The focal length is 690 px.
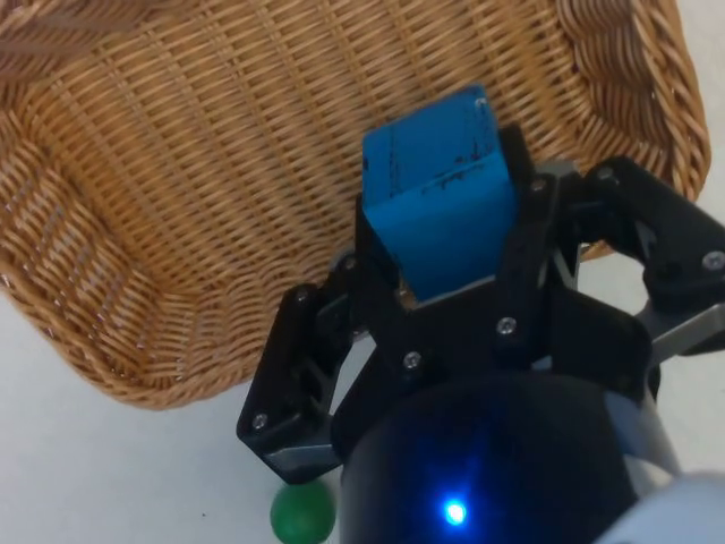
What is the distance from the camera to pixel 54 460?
47.1 cm

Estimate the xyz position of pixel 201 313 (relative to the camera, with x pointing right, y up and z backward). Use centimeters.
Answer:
(-8.7, -1.6, -36.5)

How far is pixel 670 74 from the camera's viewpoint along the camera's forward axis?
242mm

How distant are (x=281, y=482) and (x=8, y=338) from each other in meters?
0.195

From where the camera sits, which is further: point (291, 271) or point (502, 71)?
point (291, 271)

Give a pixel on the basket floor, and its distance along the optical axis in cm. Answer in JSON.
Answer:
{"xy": [171, 217], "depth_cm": 34.7}

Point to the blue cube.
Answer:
[436, 188]

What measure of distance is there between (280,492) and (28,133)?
0.865ft

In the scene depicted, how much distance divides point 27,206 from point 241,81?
0.115 metres

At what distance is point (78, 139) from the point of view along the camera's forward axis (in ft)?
1.073

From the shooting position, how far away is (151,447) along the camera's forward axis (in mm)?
458

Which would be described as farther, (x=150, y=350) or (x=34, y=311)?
(x=150, y=350)

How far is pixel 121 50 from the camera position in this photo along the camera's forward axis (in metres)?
0.302

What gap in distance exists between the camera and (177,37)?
0.298m

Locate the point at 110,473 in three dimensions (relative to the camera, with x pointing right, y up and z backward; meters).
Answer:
(-0.174, -0.129, -0.475)

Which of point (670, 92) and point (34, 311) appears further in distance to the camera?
point (34, 311)

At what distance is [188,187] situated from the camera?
336 millimetres

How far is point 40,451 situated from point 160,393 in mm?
181

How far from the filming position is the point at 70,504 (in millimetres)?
496
